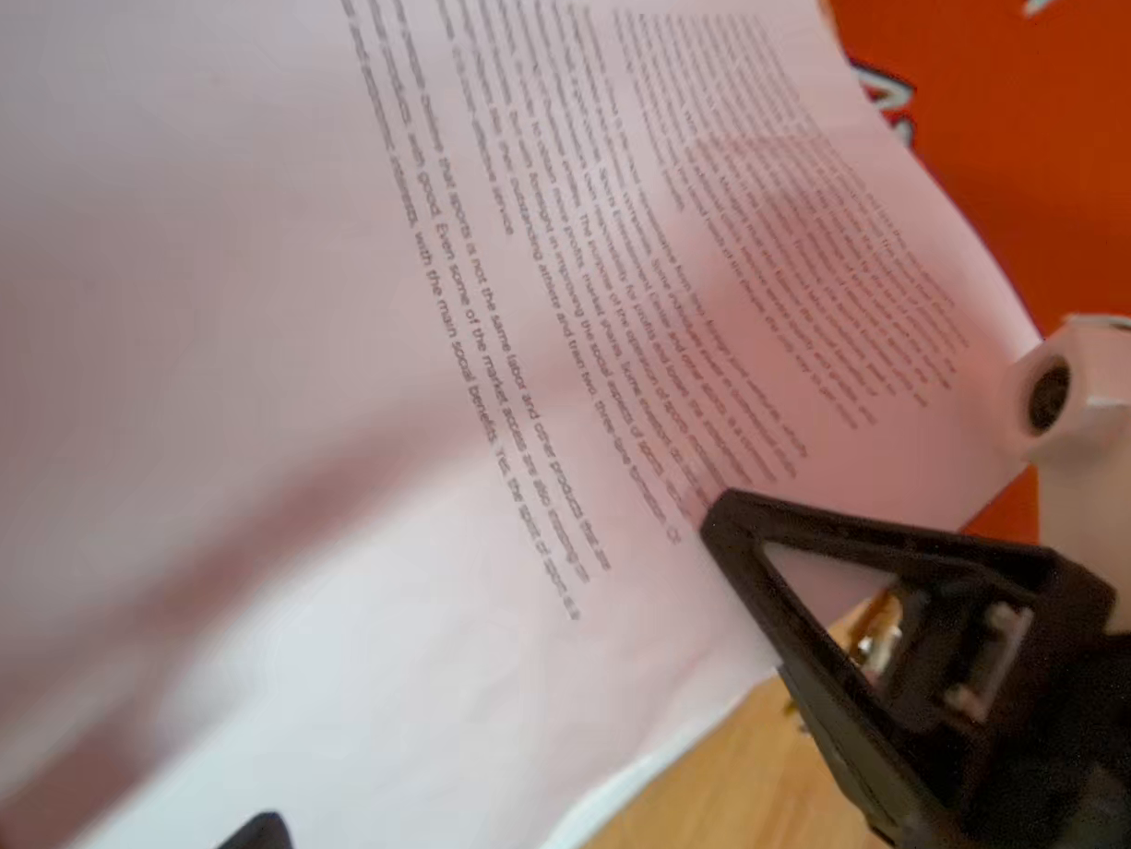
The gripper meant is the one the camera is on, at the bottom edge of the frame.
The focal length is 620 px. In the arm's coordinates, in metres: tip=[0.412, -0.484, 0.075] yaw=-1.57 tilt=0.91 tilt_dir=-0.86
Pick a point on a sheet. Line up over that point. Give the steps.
Sheet: at (267, 314)
Spot straight below the gripper: (422, 765)
Offset right in the image ≈ -0.032 m
Offset up in the image ≈ 0.082 m
Image right, in the arm's axes = (cos(yaw), sin(yaw)) = (cos(-1.57), sin(-1.57)) = (0.001, -1.000)
Image up, in the arm's axes = (-sin(yaw), cos(yaw)) = (1.000, 0.001)
Move = offset right × image right + offset up × image up = -0.032 × (0.001, -1.000) + 0.082 × (1.000, 0.001) = (0.082, 0.032) m
Goal = tip + move = (0.412, -0.484) + (0.082, 0.032) = (0.494, -0.452) m
Length of the move = √(0.082² + 0.032²) = 0.088 m
Lined up already (within 0.02 m)? 0.088 ≥ 0.02, so no
